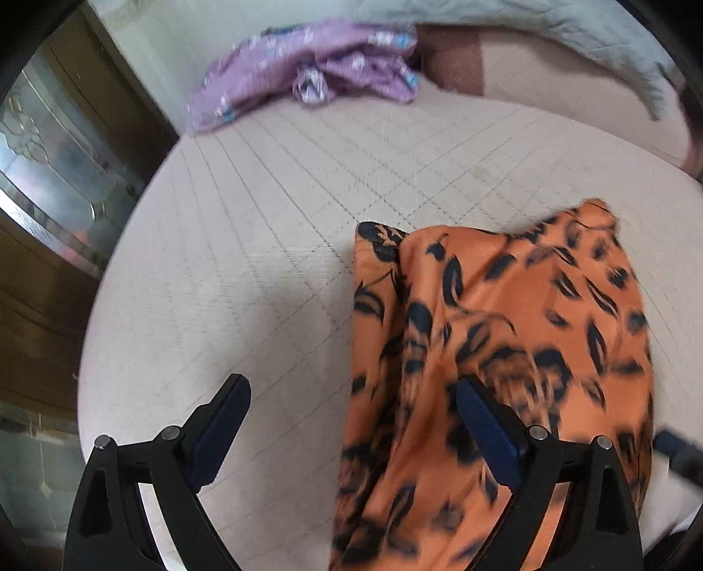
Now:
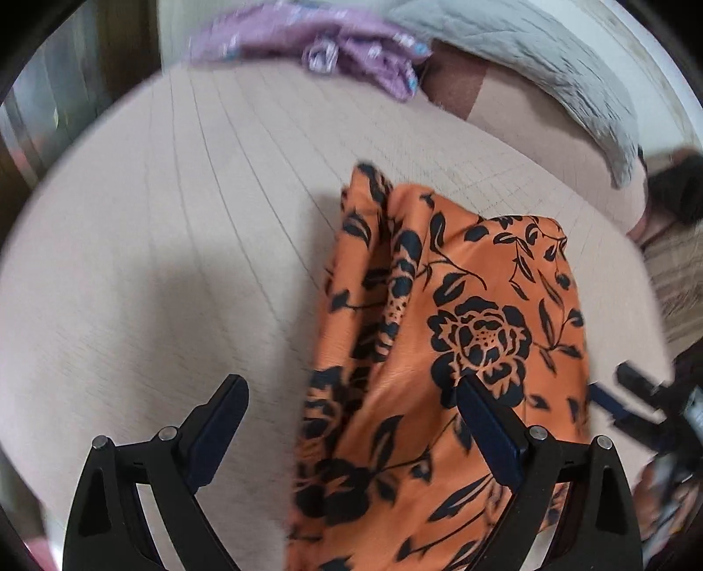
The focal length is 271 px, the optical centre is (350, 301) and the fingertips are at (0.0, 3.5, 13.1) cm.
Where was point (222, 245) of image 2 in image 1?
[262, 319]
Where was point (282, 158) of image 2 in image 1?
[301, 217]
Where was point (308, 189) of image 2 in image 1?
[330, 244]
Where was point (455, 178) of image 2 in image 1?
[485, 176]
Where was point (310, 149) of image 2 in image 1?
[326, 196]
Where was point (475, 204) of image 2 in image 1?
[513, 201]
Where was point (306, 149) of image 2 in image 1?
[322, 198]
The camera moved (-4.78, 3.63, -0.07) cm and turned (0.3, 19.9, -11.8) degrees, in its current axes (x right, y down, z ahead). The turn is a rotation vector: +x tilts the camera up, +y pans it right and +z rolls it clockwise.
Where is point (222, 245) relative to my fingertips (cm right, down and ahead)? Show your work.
Same point in image 1: (262, 319)
Lens distortion: too large to triangulate
Depth by eye: about 17.3 cm
Right of the camera: about -9.0 cm
Down from the camera: about -3.9 cm
From the fingertips = (right, down, depth) - fingertips = (-9.0, -3.9, 17.3) - (0.0, 3.5, 13.1) = (-9.0, -7.4, 4.2) cm
Would the fingertips close on that exact spot? no
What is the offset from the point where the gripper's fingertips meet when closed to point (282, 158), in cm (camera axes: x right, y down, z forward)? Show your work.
Same point in image 1: (301, 217)
Lens distortion: too large to triangulate
Depth by eye: about 22.2 cm
Right of the camera: about -6.4 cm
Down from the camera: about -13.4 cm
From the fingertips = (right, down, depth) - fingertips = (-6.4, -13.4, 22.2) - (0.0, 3.5, 13.1) = (-6.4, -16.9, 9.1) cm
Would the fingertips close on that exact spot? no
